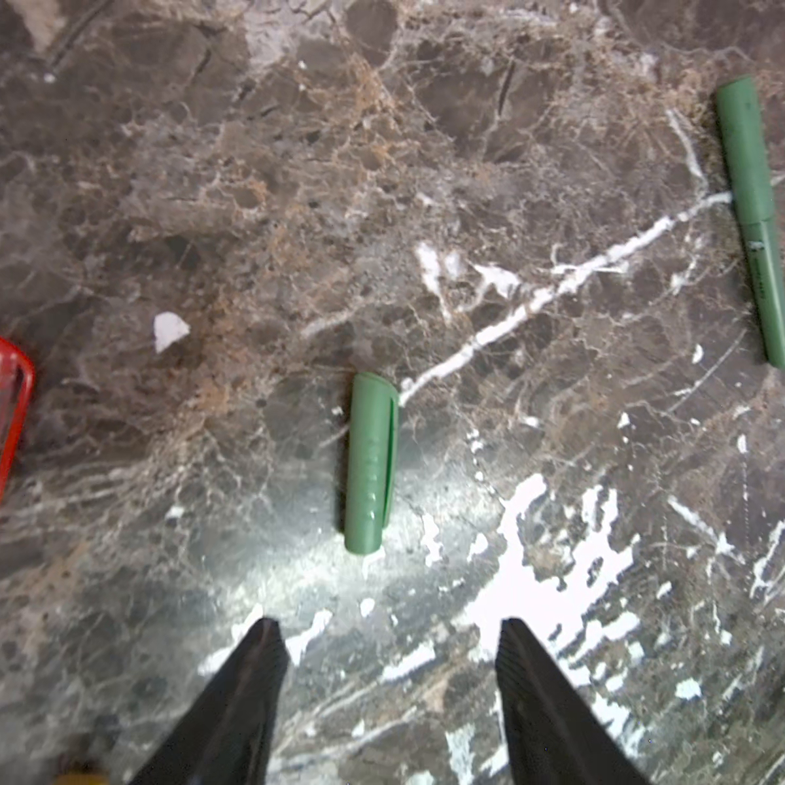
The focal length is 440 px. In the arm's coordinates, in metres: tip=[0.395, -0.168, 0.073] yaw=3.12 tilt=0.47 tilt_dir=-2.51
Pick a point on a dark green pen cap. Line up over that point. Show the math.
Dark green pen cap: at (374, 396)
Where the gripper would land: (311, 515)
Gap right in the image ≈ 0.019 m
Gap up in the image ≈ 0.039 m
Image right, in the arm's axes = (cos(yaw), sin(yaw)) = (cos(3.12), sin(3.12)) = (-1.000, 0.022)
Image up, in the arm's axes = (-sin(yaw), cos(yaw)) = (-0.022, -1.000)
Move = gap right × image right + gap up × image up = 0.019 × (-1.000, 0.022) + 0.039 × (-0.022, -1.000) = (-0.020, -0.039) m
Target = tip + move = (0.395, -0.168) + (-0.020, -0.039) = (0.375, -0.207) m
Length of the move = √((-0.020)² + (-0.039)²) = 0.044 m
Lined up already (within 0.02 m)? 0.044 ≥ 0.02, so no
